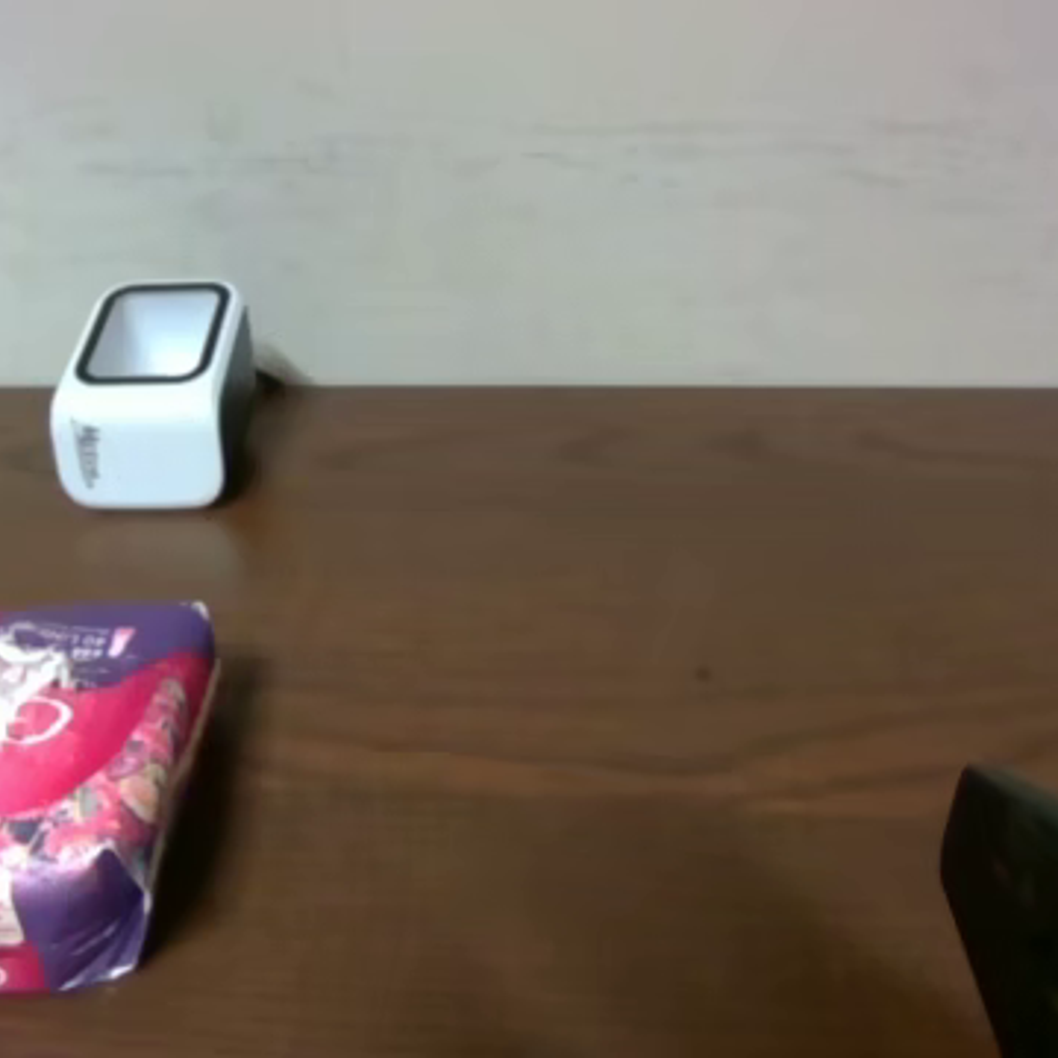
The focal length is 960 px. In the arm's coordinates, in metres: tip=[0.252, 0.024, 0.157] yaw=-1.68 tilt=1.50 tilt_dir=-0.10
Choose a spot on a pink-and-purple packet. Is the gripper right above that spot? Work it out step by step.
Pink-and-purple packet: pixel (22, 715)
Going straight down, the gripper lands: below the image
Offset right in the image ~ -0.130 m
Offset up in the image ~ 0.152 m
Image right, in the arm's axes = (cos(yaw), sin(yaw)) = (cos(-1.68), sin(-1.68)) = (-0.109, -0.994)
Image up, in the arm's axes = (-sin(yaw), cos(yaw)) = (0.994, -0.109)
Move = offset right * image right + offset up * image up = -0.130 * (-0.109, -0.994) + 0.152 * (0.994, -0.109) = (0.165, 0.113) m
New position = tip + move = (0.252, 0.024) + (0.165, 0.113) = (0.417, 0.137) m
Distance to move = sqrt(0.165**2 + 0.113**2) = 0.200 m
Lined up (within 0.02 m)? 0.200 >= 0.02, so no
